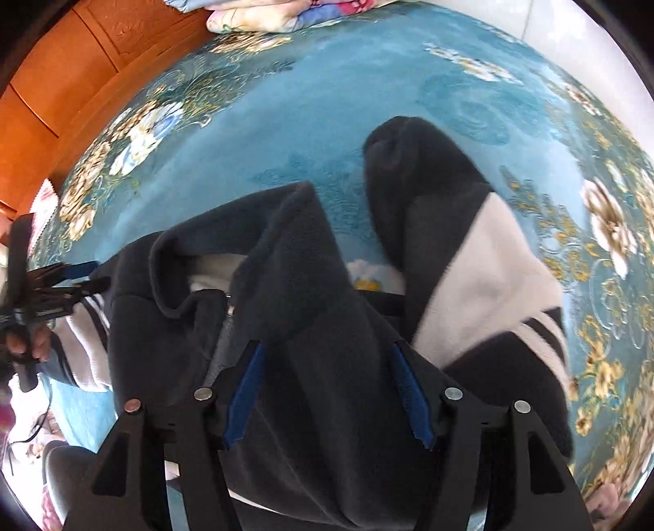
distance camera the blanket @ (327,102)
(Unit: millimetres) Looks like 277 millimetres.
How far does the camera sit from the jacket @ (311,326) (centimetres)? Close to 12.0 centimetres.
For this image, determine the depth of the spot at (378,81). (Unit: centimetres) Close to 28.2 centimetres.
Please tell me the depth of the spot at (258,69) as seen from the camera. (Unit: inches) Around 13.3 inches.
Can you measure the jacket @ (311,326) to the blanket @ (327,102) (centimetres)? Around 30.7 centimetres.
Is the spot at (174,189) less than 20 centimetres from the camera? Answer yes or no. No
